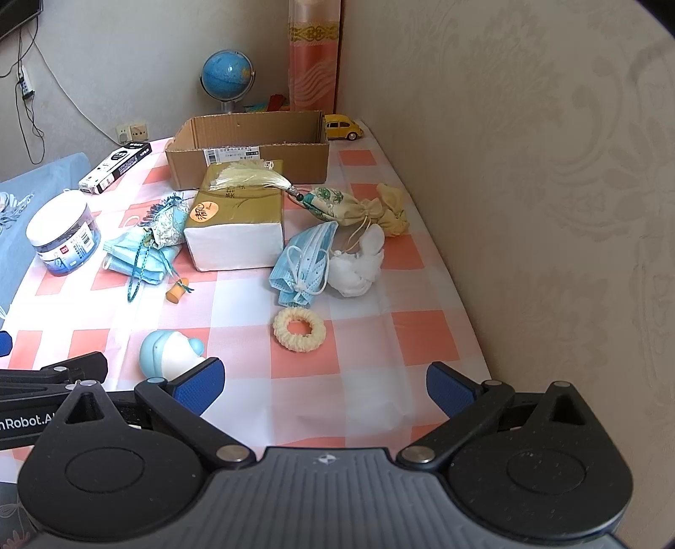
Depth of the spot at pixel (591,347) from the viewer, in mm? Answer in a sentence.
From where the picture was taken, the spot at pixel (591,347) is about 149 mm away.

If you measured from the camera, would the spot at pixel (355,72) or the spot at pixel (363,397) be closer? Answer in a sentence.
Of the spot at pixel (355,72) and the spot at pixel (363,397), the shallower in depth is the spot at pixel (363,397).

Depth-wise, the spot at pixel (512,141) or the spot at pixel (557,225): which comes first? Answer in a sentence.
Of the spot at pixel (512,141) and the spot at pixel (557,225), the one in front from the camera's view is the spot at pixel (557,225).

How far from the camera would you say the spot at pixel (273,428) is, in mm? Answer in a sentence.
The distance between the lens and the spot at pixel (273,428) is 218 mm.

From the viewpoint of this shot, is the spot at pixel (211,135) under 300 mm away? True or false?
false

